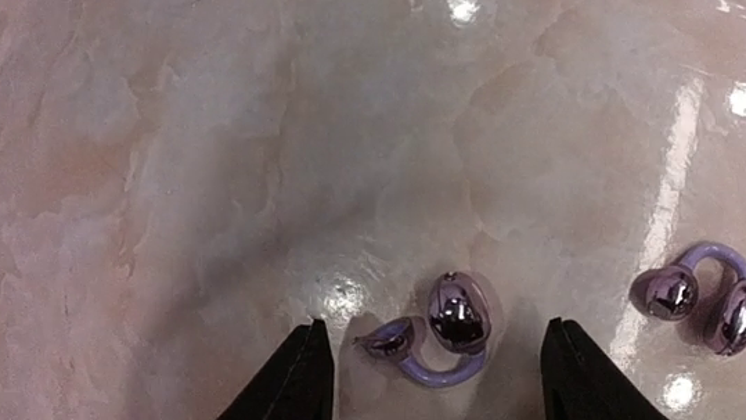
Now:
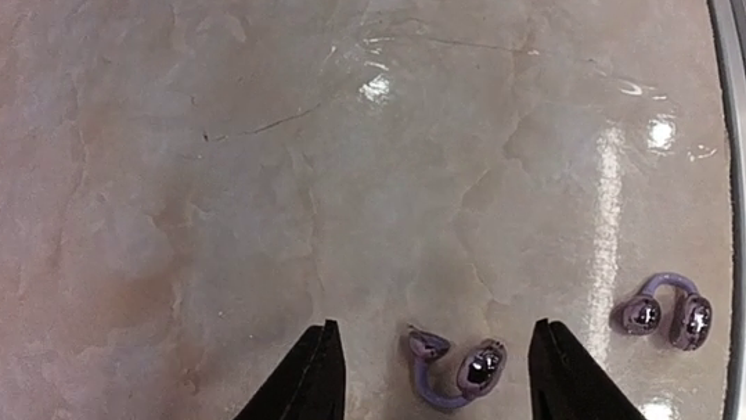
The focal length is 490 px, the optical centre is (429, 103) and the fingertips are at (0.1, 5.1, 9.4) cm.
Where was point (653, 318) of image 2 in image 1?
[687, 300]
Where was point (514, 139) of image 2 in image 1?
[550, 33]
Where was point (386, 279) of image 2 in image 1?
[357, 179]
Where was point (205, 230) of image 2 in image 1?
[174, 96]
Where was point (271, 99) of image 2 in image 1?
out of view
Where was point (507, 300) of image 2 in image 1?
[501, 235]
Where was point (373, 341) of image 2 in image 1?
[325, 254]
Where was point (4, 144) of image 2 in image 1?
[14, 3]
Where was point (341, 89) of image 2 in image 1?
out of view
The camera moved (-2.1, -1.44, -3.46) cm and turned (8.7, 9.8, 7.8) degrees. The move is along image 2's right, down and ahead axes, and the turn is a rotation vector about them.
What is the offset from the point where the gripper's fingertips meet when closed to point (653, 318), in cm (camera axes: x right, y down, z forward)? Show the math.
In image 1: (687, 300)
Lens distortion: too large to triangulate
Depth ≈ 13.0 cm
Right of the camera ≈ 6.9 cm
Down from the camera ≈ 6.6 cm
From the fingertips = (right, down, depth) - fingertips = (6.9, 6.6, 13.0) - (0.1, 5.1, 9.4) = (6.8, 1.5, 3.6) cm
Between the fingers? no
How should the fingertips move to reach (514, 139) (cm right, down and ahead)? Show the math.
In image 1: (550, 33)
Lens distortion: small
Without the rotation = (550, 33) rotated by (-8.7, -9.8, -7.8) degrees = (458, 99)
Disparity in x = 458 - 514 = -56 px
Pixels from centre = 458 - 429 = 29 px
Depth = (focal length * move right - pixels from centre * move ahead) / disparity = (490 * (-2.1) - 29 * (-3.46)) / (-56) = (-1029 - (-100.34)) / (-56) = -928.66 / (-56) = 16.6 cm
Right of the camera = (x - centre x) * depth / focal length = (514 - 429) * 16.6 / 490 = 2.9 cm
Down from the camera = (y - centre y) * depth / focal length = (139 - 103) * 16.6 / 490 = 1.2 cm
From the fingertips = (right, down, depth) - fingertips = (2.9, 1.2, 16.6) - (0.1, 5.1, 9.4) = (2.8, -3.9, 7.2) cm
Between the fingers? no
